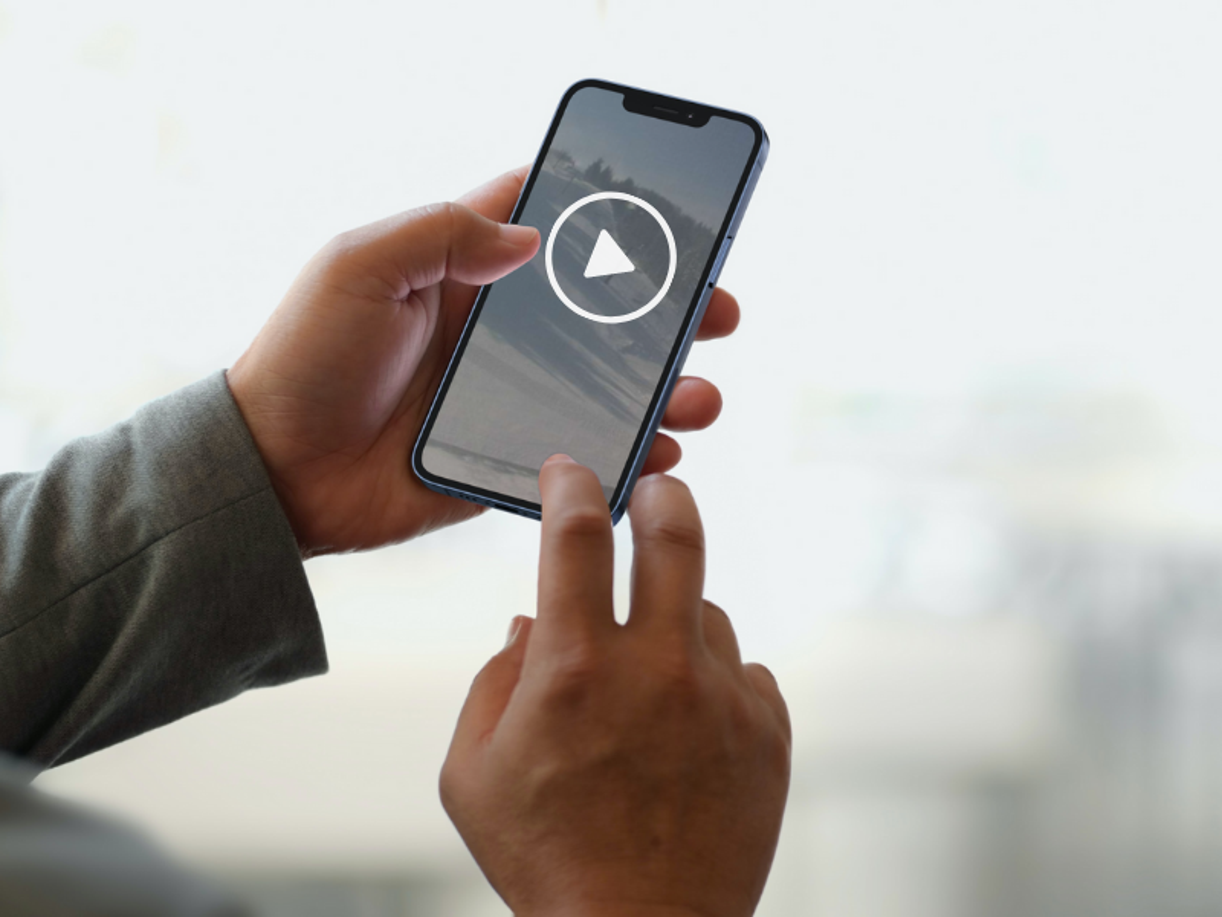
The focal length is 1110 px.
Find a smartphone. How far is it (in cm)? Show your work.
Position in the image: (594, 297)
Endpoints: (484, 505), (695, 104)
Span in pixels = √((695 - 484)² + (505 - 104)²) = 453 px
Physical span ≈ 14.0 cm
Distance from the camera = focal length × physical span / span in pixels = 1110 × 14.0 / 453 = 34.3 cm
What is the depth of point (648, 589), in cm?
23.2
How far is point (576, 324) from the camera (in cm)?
34.4
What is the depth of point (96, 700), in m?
0.287
